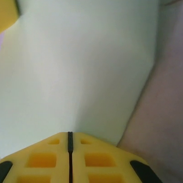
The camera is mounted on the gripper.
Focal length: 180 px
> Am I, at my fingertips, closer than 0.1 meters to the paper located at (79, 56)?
Yes
